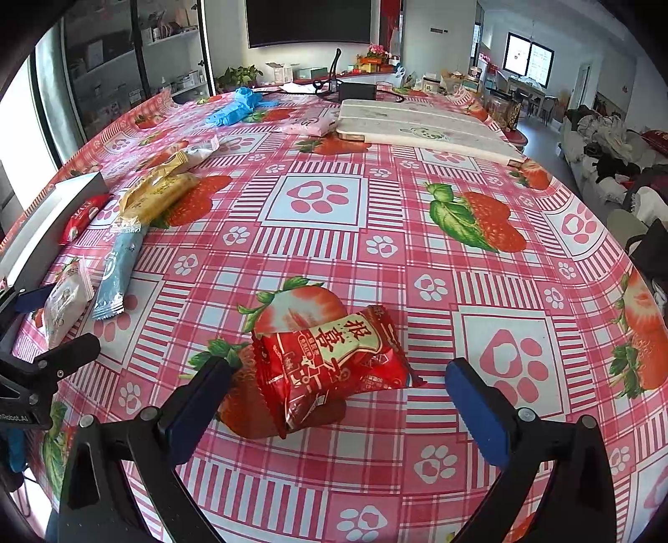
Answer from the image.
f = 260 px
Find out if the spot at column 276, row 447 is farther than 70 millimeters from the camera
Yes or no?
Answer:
Yes.
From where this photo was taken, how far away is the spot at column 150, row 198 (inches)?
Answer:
6.7 inches.
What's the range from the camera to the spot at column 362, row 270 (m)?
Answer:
0.147 meters.
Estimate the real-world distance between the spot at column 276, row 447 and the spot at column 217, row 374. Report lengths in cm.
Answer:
4.0 centimeters.
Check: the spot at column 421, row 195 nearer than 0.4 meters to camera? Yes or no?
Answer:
Yes.
